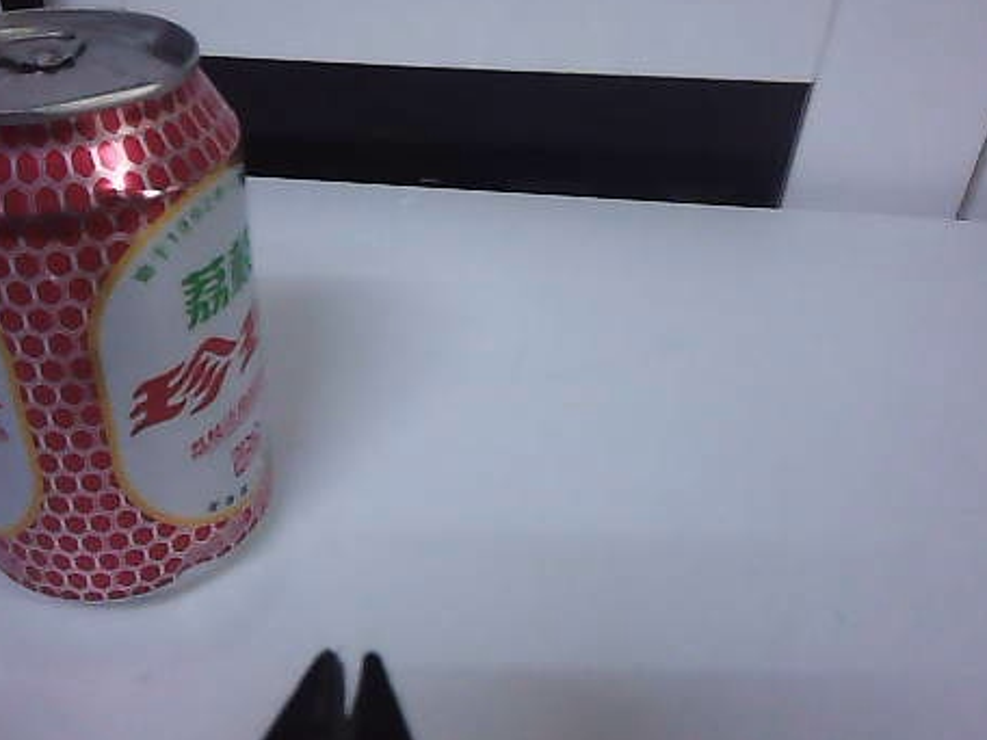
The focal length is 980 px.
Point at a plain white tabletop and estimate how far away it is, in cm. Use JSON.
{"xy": [641, 431], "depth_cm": 26.8}
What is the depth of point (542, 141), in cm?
38.4
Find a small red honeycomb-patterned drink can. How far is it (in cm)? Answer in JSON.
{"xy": [68, 310], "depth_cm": 16.8}
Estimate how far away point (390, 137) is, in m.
0.385
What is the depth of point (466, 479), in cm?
25.0
